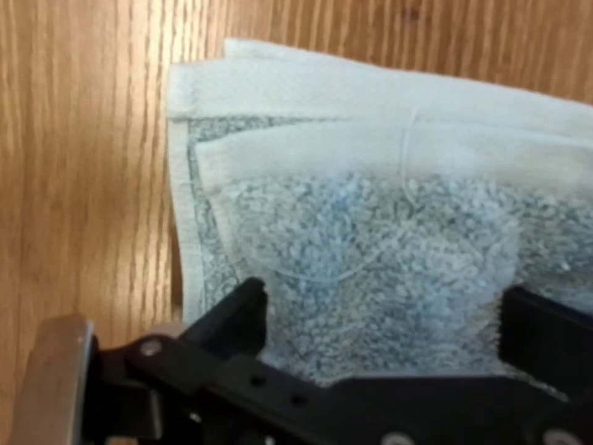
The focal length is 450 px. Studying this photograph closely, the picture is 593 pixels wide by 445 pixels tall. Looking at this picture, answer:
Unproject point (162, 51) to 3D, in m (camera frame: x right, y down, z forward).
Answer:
(-0.040, -0.051, 0.136)

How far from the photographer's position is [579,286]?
0.430ft

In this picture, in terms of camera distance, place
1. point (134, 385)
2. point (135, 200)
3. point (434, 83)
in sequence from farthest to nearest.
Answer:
point (135, 200)
point (434, 83)
point (134, 385)

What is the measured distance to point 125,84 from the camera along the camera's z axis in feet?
0.45

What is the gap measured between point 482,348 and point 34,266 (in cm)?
14.7

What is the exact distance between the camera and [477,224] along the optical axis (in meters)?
0.13

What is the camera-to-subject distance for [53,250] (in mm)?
151

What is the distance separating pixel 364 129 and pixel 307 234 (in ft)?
0.11

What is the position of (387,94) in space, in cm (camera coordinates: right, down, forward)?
(2.5, -3.5, 12.6)

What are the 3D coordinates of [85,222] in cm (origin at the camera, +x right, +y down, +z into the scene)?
(-6.9, 0.0, 14.8)

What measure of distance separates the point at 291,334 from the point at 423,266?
4.6 cm

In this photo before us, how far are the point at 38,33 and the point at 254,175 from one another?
0.08m

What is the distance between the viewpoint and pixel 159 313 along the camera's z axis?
15.4 centimetres

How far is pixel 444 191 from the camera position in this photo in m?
0.13

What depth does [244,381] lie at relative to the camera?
8.6cm

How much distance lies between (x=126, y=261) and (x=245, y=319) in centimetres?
5.0

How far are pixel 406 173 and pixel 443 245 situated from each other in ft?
0.08

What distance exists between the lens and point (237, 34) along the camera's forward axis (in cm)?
13.3

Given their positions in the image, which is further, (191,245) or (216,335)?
(191,245)

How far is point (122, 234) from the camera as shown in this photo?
0.15 meters

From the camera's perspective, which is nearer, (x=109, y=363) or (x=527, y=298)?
(x=109, y=363)

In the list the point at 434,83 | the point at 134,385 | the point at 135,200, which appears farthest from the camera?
the point at 135,200

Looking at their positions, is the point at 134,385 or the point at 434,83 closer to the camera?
the point at 134,385
